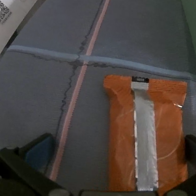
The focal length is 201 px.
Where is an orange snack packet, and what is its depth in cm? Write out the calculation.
Location: (146, 130)
Edges: (109, 136), (183, 135)
Apparent size = sqrt((183 - 109)**2 + (136 - 135)**2) = 74 px
Real size ~ 5.2 cm
Distance from the camera = focal length * real size / apparent size = 201 * 5.2 / 74 = 14.1 cm
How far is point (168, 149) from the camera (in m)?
0.124
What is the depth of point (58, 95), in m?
0.175
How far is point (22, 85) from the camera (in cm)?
17.9
